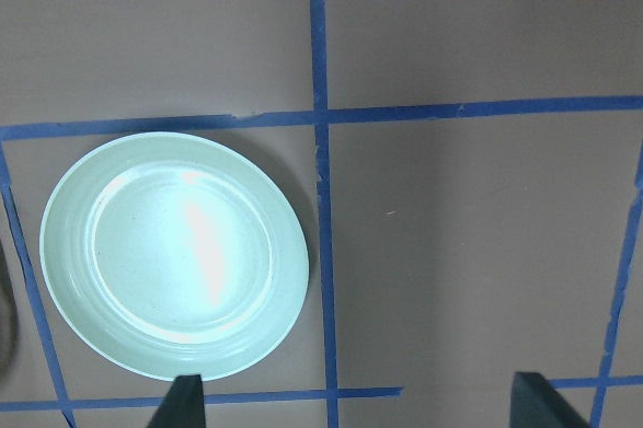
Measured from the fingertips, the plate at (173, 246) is 269 mm away.
